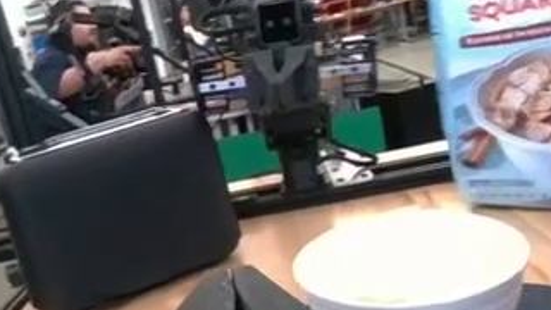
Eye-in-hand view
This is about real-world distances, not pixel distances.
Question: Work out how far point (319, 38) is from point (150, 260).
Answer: It comes to 29.5 cm.

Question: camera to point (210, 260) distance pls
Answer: About 62.1 cm from the camera.

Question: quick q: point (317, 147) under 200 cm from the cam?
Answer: Yes.

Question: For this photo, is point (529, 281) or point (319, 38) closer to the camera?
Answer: Point (529, 281) is closer to the camera.

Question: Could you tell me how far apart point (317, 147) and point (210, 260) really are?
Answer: It comes to 23.1 cm.

